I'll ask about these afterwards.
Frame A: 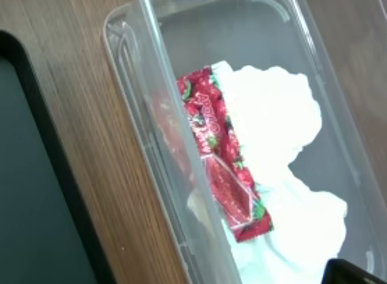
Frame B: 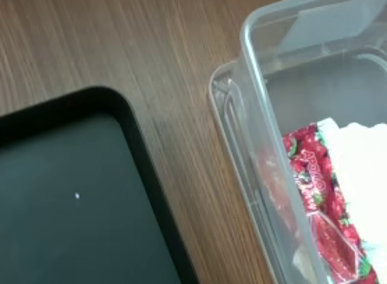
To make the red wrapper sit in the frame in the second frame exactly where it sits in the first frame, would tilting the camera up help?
no
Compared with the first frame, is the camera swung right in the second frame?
no
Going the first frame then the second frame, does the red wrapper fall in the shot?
yes
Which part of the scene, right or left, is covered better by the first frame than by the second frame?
right
